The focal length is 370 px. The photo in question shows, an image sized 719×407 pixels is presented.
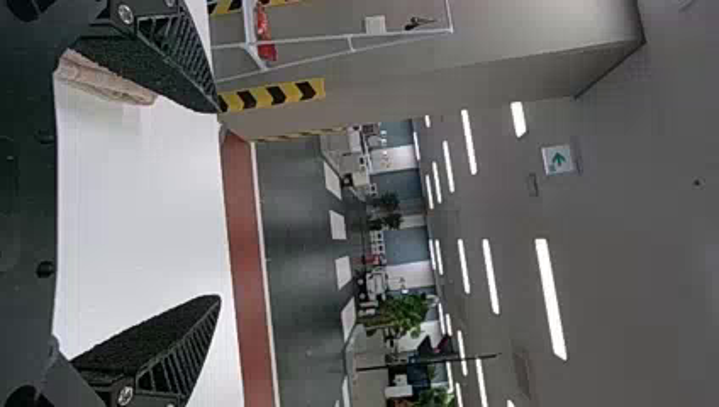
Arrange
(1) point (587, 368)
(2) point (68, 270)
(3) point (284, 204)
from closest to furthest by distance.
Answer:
1. (2) point (68, 270)
2. (1) point (587, 368)
3. (3) point (284, 204)

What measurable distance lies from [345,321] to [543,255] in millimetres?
4121

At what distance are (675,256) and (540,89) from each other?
138.7 centimetres

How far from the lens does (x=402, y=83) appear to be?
7.655 ft

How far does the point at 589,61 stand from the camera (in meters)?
2.317

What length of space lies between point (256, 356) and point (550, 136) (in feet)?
10.683

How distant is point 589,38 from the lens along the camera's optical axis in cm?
214.5

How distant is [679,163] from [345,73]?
6.418 feet

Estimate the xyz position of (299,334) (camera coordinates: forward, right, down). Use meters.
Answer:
(4.002, -0.715, 1.449)

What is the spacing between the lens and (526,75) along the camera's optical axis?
2.427 metres

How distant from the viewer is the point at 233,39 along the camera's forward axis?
233.8 centimetres

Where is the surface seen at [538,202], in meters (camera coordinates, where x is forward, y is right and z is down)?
(4.019, 1.899, 0.008)

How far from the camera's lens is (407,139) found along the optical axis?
11009 millimetres

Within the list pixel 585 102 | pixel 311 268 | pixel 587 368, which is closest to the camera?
pixel 585 102

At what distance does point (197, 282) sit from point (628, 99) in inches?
108.26

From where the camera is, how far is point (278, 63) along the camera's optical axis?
7.469 ft

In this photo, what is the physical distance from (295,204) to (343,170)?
15.207 ft

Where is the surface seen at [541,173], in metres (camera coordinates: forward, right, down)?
(3.818, 1.840, -0.293)

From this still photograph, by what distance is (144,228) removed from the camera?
1.453ft

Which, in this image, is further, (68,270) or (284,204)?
(284,204)

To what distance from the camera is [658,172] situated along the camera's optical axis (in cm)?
216.8

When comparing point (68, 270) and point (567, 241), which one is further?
point (567, 241)

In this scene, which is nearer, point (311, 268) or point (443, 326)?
point (311, 268)
